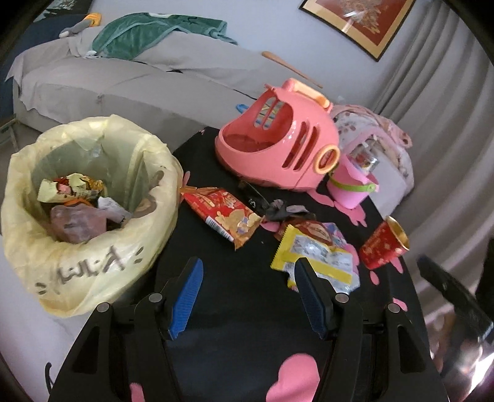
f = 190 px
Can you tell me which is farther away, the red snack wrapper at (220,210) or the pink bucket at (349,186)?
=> The pink bucket
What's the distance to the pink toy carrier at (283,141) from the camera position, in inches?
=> 9.5 in
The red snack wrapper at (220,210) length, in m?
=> 0.085 m
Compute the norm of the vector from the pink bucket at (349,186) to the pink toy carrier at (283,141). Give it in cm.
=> 19.6 cm
